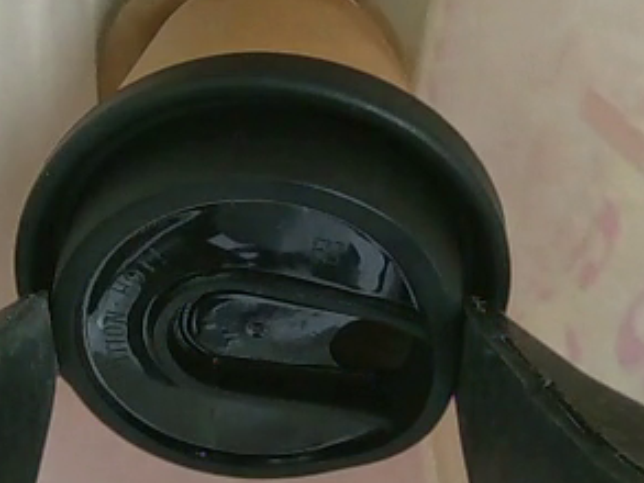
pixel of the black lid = (x=262, y=323)
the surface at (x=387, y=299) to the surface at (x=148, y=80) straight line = 5.2 centimetres.
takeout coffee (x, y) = (x=256, y=40)
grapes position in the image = Not in view.
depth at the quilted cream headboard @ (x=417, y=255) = Not visible.
